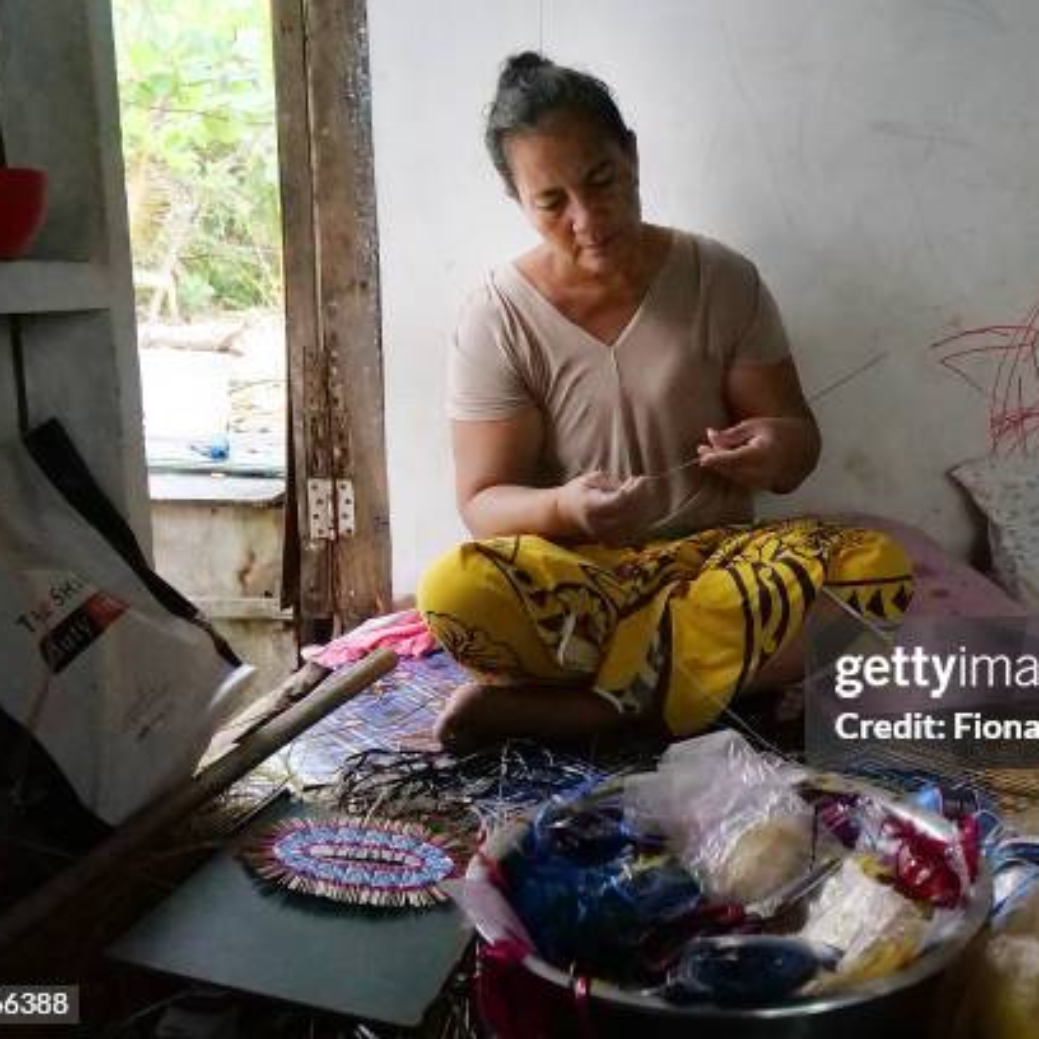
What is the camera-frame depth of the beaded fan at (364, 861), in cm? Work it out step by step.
Edges: (245, 849), (455, 873)
Physical size parallel to the image plane ≈ 26.7 cm
Size in the image = √((455 − 245)² + (873 − 849)²) = 211 px
Focal length ≈ 1090 px
Distance = focal length × physical size / size in the image = 1090 × 26.7 / 211 = 137.9 cm
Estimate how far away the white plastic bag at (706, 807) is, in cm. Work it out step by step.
Edges: (668, 747), (799, 879)
Physical size parallel to the image plane ≈ 18.6 cm
Size in the image = √((799 − 668)² + (879 − 747)²) = 186 px
Distance = focal length × physical size / size in the image = 1090 × 18.6 / 186 = 109.0 cm
